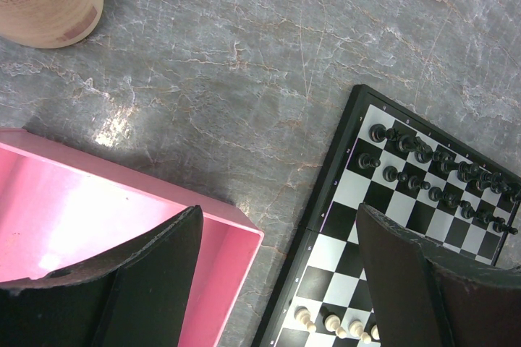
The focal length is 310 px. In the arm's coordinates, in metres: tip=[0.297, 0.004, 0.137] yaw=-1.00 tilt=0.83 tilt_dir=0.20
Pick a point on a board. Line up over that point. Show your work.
Board: at (321, 285)
Where the gripper would land: (225, 179)
Gap right in the image: about 0.087 m
Gap up in the image: about -0.106 m
Image right, in the arm's axes = (cos(yaw), sin(yaw)) = (cos(-1.00), sin(-1.00)) = (0.540, -0.841)
Image up, in the arm's axes = (-sin(yaw), cos(yaw)) = (0.841, 0.540)
Move = gap right * image right + gap up * image up = 0.087 * (0.540, -0.841) + (-0.106) * (0.841, 0.540) = (-0.042, -0.130) m
Target = tip + move = (0.297, 0.004) + (-0.042, -0.130) = (0.255, -0.126) m
Distance to move = sqrt((-0.042)^2 + (-0.130)^2) = 0.137 m
Lined up already (within 0.02 m)? 0.137 >= 0.02, so no
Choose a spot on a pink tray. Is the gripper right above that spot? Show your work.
Pink tray: at (64, 204)
Where the gripper would land: (225, 179)
Gap right in the image: about -0.118 m
Gap up in the image: about -0.011 m
Image right, in the arm's axes = (cos(yaw), sin(yaw)) = (cos(-1.00), sin(-1.00)) = (0.540, -0.841)
Image up, in the arm's axes = (-sin(yaw), cos(yaw)) = (0.841, 0.540)
Move = gap right * image right + gap up * image up = -0.118 * (0.540, -0.841) + (-0.011) * (0.841, 0.540) = (-0.073, 0.093) m
Target = tip + move = (0.297, 0.004) + (-0.073, 0.093) = (0.224, 0.097) m
Distance to move = sqrt((-0.073)^2 + 0.093^2) = 0.118 m
Lined up (within 0.02 m)? 0.118 >= 0.02, so no
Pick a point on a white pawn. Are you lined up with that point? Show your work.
White pawn: at (302, 314)
Where the gripper would land: (225, 179)
Gap right in the image: about 0.066 m
Gap up in the image: about -0.130 m
Image right, in the arm's axes = (cos(yaw), sin(yaw)) = (cos(-1.00), sin(-1.00)) = (0.540, -0.841)
Image up, in the arm's axes = (-sin(yaw), cos(yaw)) = (0.841, 0.540)
Move = gap right * image right + gap up * image up = 0.066 * (0.540, -0.841) + (-0.130) * (0.841, 0.540) = (-0.074, -0.126) m
Target = tip + move = (0.297, 0.004) + (-0.074, -0.126) = (0.223, -0.122) m
Distance to move = sqrt((-0.074)^2 + (-0.126)^2) = 0.146 m
Lined up (within 0.02 m)? 0.146 >= 0.02, so no
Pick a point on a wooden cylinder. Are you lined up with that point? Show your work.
Wooden cylinder: at (40, 23)
Where the gripper would land: (225, 179)
Gap right in the image: about -0.108 m
Gap up in the image: about 0.095 m
Image right, in the arm's axes = (cos(yaw), sin(yaw)) = (cos(-1.00), sin(-1.00)) = (0.540, -0.841)
Image up, in the arm's axes = (-sin(yaw), cos(yaw)) = (0.841, 0.540)
Move = gap right * image right + gap up * image up = -0.108 * (0.540, -0.841) + 0.095 * (0.841, 0.540) = (0.022, 0.142) m
Target = tip + move = (0.297, 0.004) + (0.022, 0.142) = (0.319, 0.146) m
Distance to move = sqrt(0.022^2 + 0.142^2) = 0.144 m
Lined up (within 0.02 m)? 0.144 >= 0.02, so no
